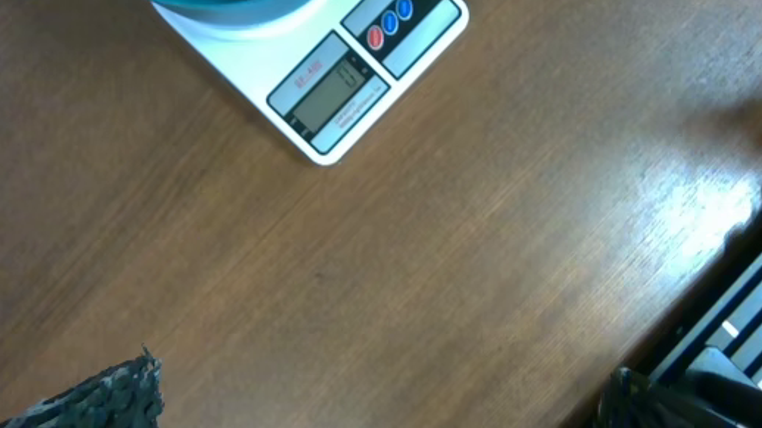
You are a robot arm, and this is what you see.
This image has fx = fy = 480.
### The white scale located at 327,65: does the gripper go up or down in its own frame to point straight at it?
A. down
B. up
B.

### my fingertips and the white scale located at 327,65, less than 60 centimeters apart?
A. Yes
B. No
A.

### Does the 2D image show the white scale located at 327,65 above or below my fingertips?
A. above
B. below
A.

